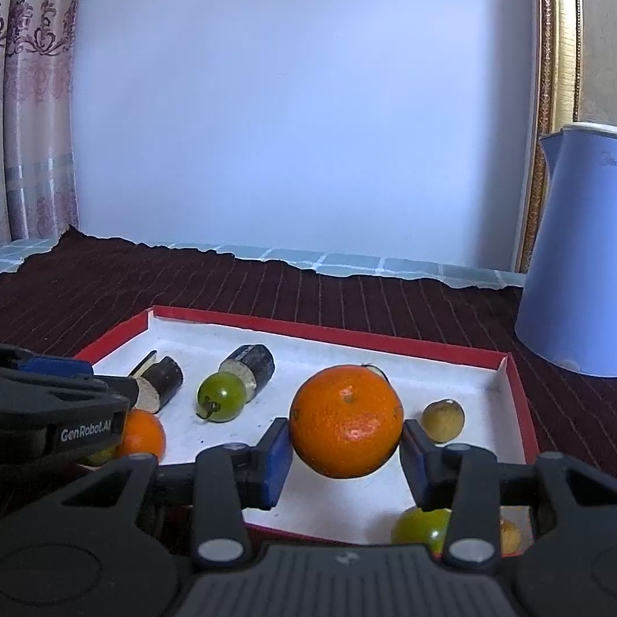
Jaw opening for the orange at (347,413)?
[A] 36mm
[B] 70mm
[A] 36mm

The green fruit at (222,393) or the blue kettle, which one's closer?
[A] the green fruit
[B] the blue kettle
[A] the green fruit

